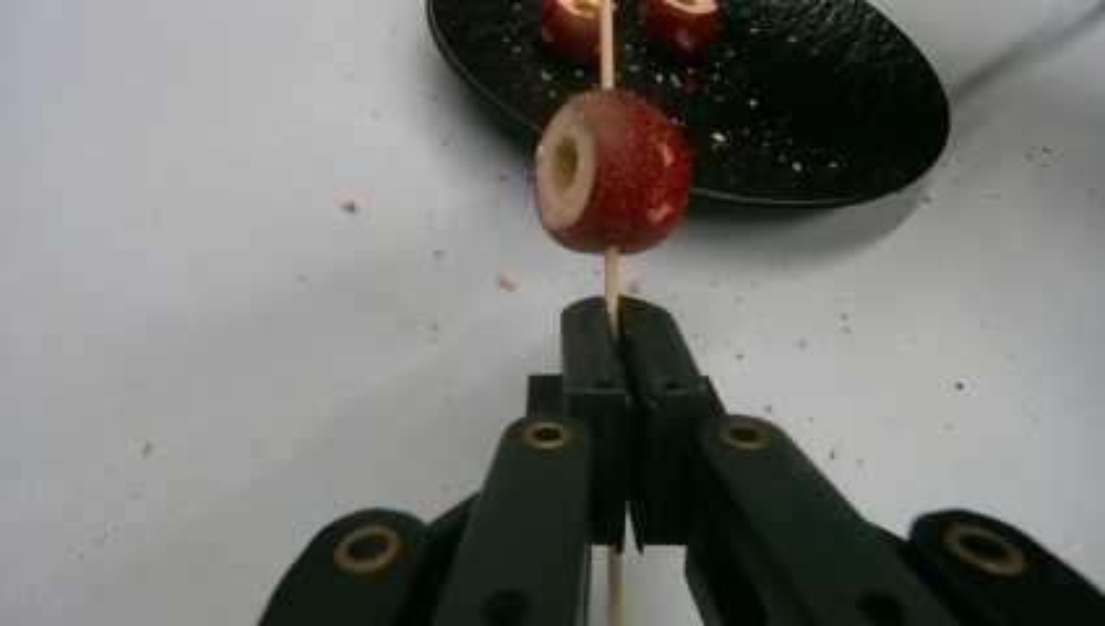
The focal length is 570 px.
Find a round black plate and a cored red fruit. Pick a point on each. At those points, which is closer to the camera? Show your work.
Round black plate: at (806, 108), depth ≈ 22.6 cm
Cored red fruit: at (611, 176), depth ≈ 8.1 cm
Comparison: 8.1 < 22.6
Answer: cored red fruit
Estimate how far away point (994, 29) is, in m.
0.328
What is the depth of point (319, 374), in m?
0.139
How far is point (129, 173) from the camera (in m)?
0.168
